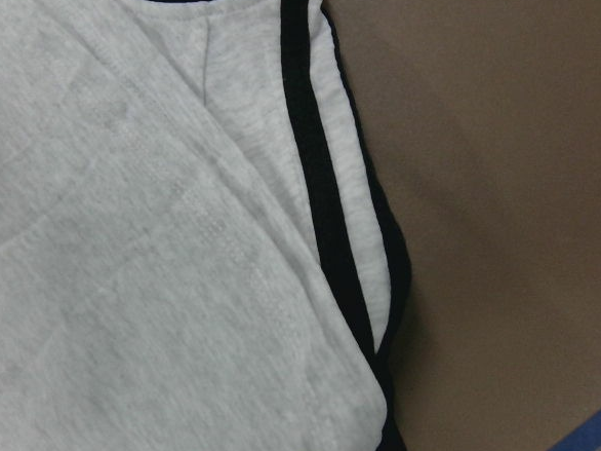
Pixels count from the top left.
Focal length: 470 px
Q1. How far is point 572,8 from where the picture was taken in cm?
A1. 18.3cm

Q2. how far away is point 34,130 from the camera in this shot
Give it in cm.
A2. 20.6cm

Q3. If I'm looking through this camera, how far away is point 423,405 in cm?
A3. 18.0cm

Q4. Find the distance between point 66,259 and the camera. Give it in cm.
A4. 20.0cm

Q5. What depth does the camera see point 448,84 at in cm?
A5. 18.7cm

Q6. Depth to point 194,353, please. Give it in cm.
A6. 19.0cm

